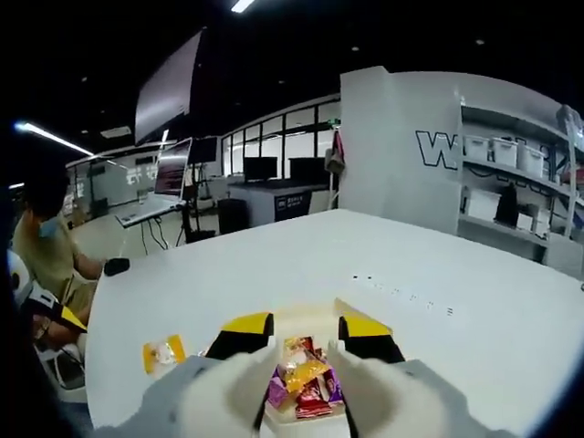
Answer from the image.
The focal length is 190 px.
Question: Between the tray near x=310, y=315 and the white wall panel near x=401, y=151, which is at greater depth?
(A) the white wall panel
(B) the tray
Answer: (A) the white wall panel

Question: How far is the white wall panel near x=401, y=151 from the tray near x=310, y=315?
(A) 21893 mm
(B) 10534 mm
(C) 5069 mm
(D) 2439 mm
Answer: (D) 2439 mm

Question: The spot at pixel x=234, y=296 to the spot at pixel x=434, y=336, how far?
(A) 379 mm
(B) 566 mm
(C) 254 mm
Answer: (A) 379 mm

